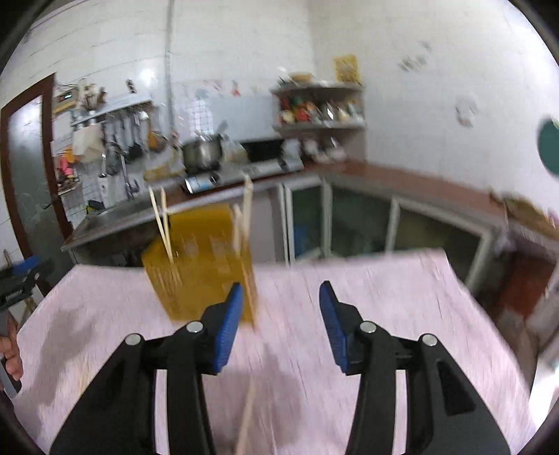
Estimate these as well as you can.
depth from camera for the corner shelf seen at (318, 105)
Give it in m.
Roughly 1.59 m.
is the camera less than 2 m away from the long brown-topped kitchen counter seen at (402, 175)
Yes.
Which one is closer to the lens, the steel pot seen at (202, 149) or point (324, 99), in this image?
the steel pot seen at (202, 149)
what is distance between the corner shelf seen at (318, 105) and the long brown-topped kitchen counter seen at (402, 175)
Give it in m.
I get 0.94 m.
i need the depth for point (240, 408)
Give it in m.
Roughly 0.19 m.
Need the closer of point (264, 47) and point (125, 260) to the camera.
Point (125, 260), I think.
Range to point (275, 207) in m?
Roughly 1.27 m from the viewpoint.
